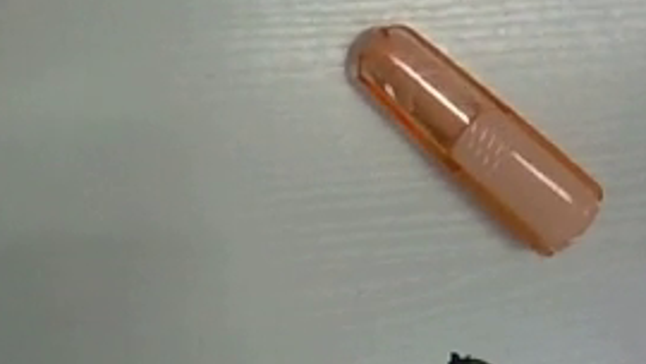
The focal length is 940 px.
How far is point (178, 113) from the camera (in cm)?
26.7
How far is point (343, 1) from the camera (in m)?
0.264
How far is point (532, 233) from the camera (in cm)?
27.4
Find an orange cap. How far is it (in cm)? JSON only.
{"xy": [525, 180], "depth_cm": 26.9}
